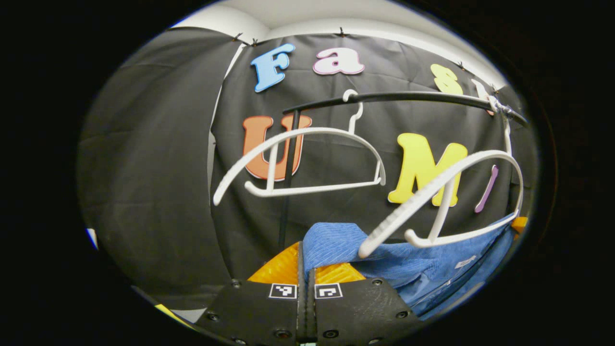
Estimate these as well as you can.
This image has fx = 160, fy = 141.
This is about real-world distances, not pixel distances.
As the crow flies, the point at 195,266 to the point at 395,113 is 1191 millimetres.
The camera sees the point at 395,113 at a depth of 453 millimetres.
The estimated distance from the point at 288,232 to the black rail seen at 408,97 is 590 millimetres.
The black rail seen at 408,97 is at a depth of 150 millimetres.
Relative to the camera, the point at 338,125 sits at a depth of 514 millimetres.
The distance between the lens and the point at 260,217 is 592 millimetres.
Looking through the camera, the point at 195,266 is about 484 millimetres away.
